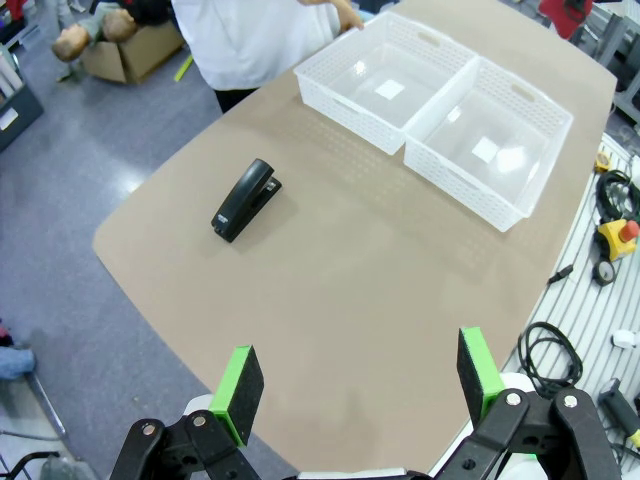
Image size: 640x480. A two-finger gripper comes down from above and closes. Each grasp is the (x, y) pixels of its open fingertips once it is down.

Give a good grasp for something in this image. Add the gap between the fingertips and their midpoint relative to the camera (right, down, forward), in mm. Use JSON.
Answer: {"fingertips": [[229, 184], [262, 214]], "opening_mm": 74, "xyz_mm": [-107, -66, 502]}

